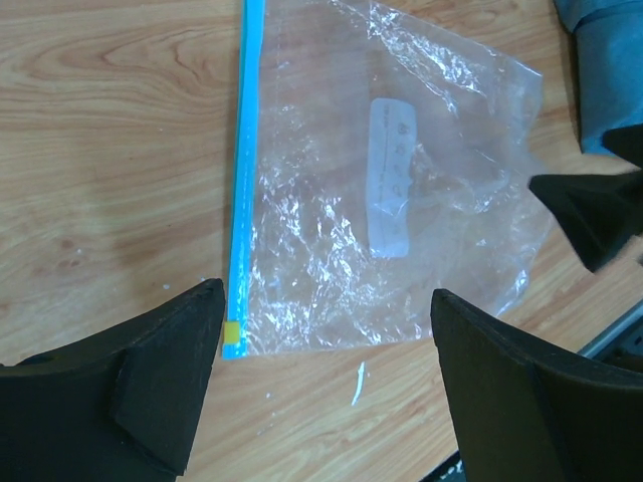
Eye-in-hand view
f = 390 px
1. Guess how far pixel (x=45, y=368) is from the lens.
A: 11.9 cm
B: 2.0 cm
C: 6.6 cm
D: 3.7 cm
C
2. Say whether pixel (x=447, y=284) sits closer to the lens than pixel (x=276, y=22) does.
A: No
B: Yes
A
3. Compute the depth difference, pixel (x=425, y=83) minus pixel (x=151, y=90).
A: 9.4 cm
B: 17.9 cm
A
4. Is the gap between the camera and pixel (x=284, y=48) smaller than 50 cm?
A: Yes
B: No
A
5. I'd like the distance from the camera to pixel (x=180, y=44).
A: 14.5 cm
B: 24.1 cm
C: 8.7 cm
B
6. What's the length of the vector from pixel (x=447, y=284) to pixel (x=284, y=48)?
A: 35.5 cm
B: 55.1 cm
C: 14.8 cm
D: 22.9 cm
D
